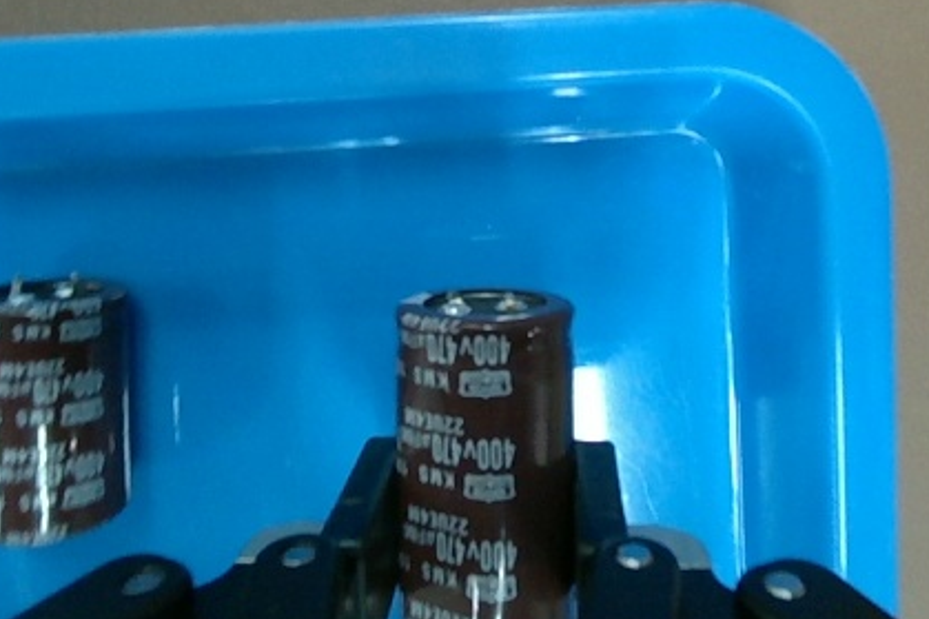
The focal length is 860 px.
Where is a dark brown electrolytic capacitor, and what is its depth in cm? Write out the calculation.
Position in the image: (482, 362)
Endpoints: (402, 493), (570, 493)
Size in the image = 570 - 402 = 168 px
Physical size ~ 2.7 cm
Depth = focal length * physical size / size in the image = 860 * 2.7 / 168 = 13.8 cm
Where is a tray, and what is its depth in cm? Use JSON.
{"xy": [670, 167], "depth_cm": 19.4}
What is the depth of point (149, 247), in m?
0.18
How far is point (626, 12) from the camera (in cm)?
16.0
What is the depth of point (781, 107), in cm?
16.7
